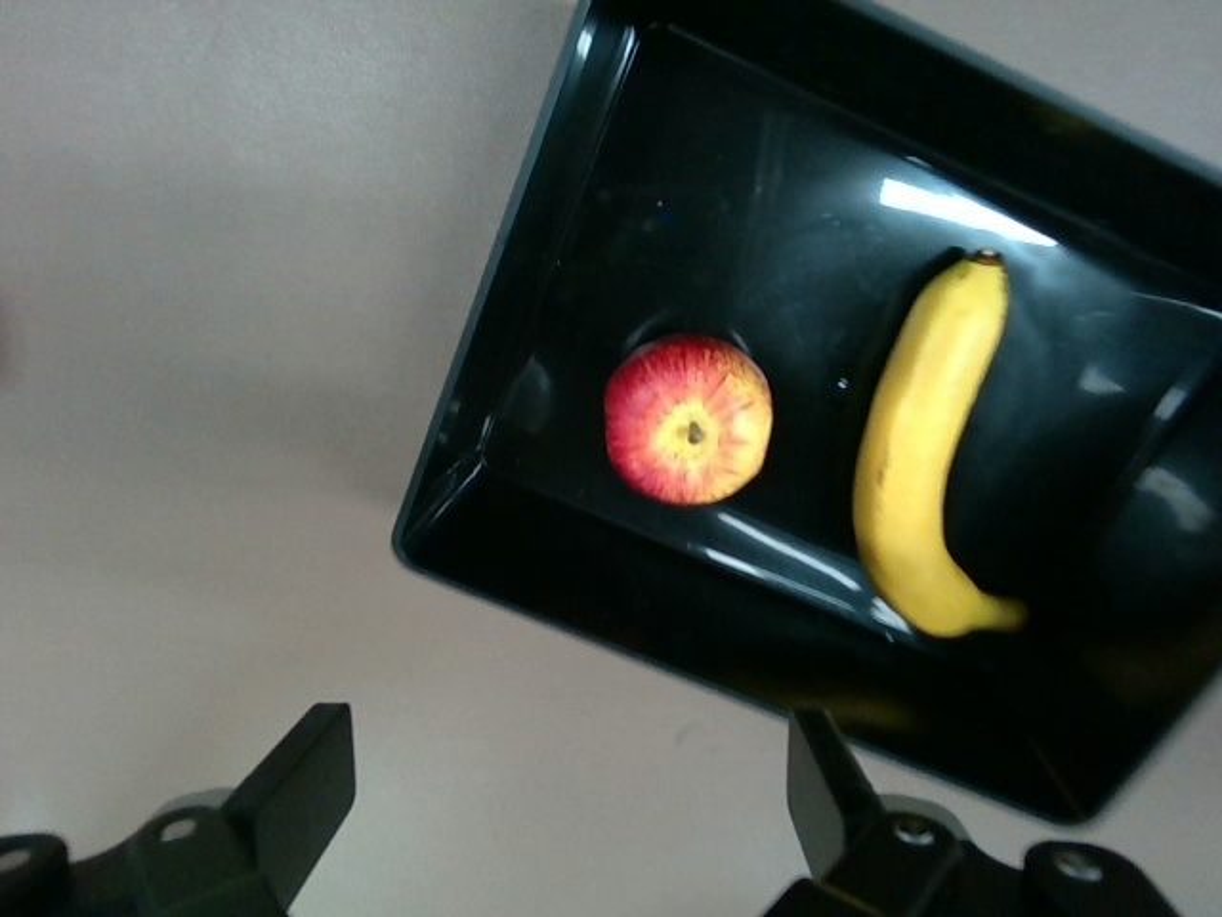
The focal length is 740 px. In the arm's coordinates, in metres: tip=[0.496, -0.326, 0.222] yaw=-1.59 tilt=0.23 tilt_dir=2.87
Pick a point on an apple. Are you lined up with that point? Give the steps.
Apple: at (688, 419)
Going straight down, the gripper lands at: (621, 452)
Error right in the picture ≈ 0.031 m
Error up in the picture ≈ 0.035 m
Picture right, in the arm's axes = (cos(yaw), sin(yaw)) = (cos(-1.59), sin(-1.59)) = (-0.019, -1.000)
Picture up, in the arm's axes = (-sin(yaw), cos(yaw)) = (1.000, -0.019)
Move = error right × picture right + error up × picture up = 0.031 × (-0.019, -1.000) + 0.035 × (1.000, -0.019) = (0.034, -0.032) m
Target = tip + move = (0.496, -0.326) + (0.034, -0.032) = (0.530, -0.358) m
Distance to move = √(0.034² + (-0.032)²) = 0.047 m
Lined up (within 0.02 m)? 0.047 ≥ 0.02, so no
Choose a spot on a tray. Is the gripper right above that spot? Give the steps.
Tray: at (556, 287)
Going straight down, the gripper lands at: (621, 452)
Error right in the picture ≈ -0.029 m
Error up in the picture ≈ 0.082 m
Picture right, in the arm's axes = (cos(yaw), sin(yaw)) = (cos(-1.59), sin(-1.59)) = (-0.019, -1.000)
Picture up, in the arm's axes = (-sin(yaw), cos(yaw)) = (1.000, -0.019)
Move = error right × picture right + error up × picture up = -0.029 × (-0.019, -1.000) + 0.082 × (1.000, -0.019) = (0.083, 0.027) m
Target = tip + move = (0.496, -0.326) + (0.083, 0.027) = (0.579, -0.299) m
Distance to move = √(0.083² + 0.027²) = 0.087 m
Lined up (within 0.02 m)? 0.087 ≥ 0.02, so no
